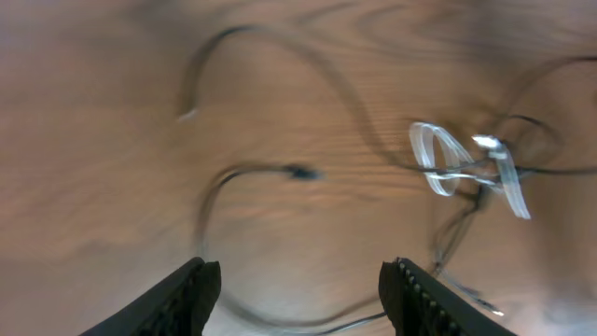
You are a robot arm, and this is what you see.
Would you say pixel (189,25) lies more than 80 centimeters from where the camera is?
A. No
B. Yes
A
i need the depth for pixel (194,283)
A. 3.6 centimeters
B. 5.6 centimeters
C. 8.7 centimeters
C
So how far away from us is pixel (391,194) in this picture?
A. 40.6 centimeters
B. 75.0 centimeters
A
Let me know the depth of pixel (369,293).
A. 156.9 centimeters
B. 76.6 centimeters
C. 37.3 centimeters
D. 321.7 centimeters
C
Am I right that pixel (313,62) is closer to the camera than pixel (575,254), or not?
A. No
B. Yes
B
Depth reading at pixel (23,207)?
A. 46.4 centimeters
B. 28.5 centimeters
B
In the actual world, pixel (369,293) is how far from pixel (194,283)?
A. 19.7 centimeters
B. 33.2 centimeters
B
